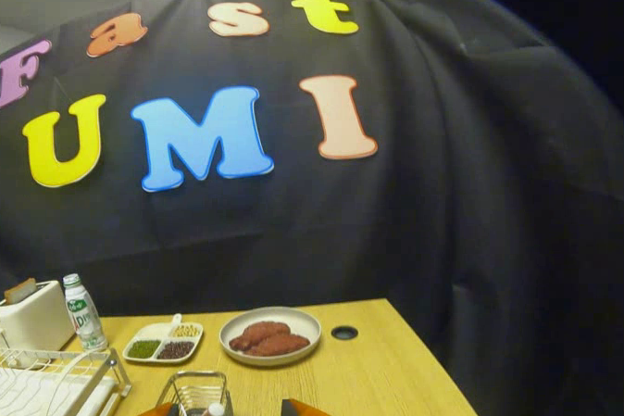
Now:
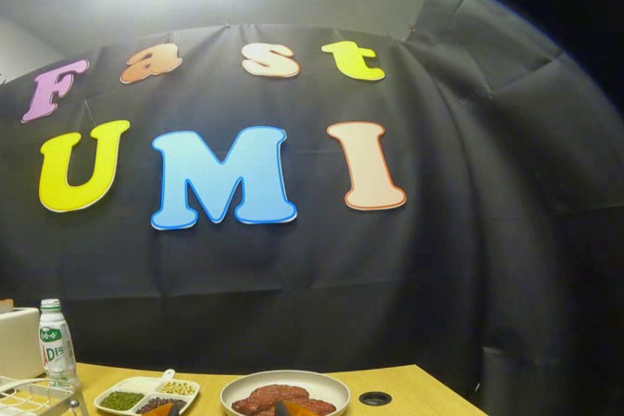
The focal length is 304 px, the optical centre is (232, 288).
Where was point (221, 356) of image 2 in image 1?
[219, 293]
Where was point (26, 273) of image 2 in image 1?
[34, 245]
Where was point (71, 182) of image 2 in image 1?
[60, 158]
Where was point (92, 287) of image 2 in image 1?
[97, 249]
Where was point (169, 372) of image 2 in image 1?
[177, 317]
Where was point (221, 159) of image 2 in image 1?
[199, 122]
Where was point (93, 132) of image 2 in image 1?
[71, 109]
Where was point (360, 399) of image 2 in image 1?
[331, 333]
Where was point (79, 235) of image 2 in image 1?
[77, 205]
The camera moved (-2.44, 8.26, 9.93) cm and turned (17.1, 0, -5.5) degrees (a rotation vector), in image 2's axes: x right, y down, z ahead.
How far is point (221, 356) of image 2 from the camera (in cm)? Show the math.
Match in image 1: (219, 293)
Lens distortion: too large to triangulate
Depth ~ 69.6 cm
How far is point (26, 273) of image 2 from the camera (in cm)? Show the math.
Match in image 1: (34, 245)
Lens distortion: too large to triangulate
Depth ~ 72.1 cm
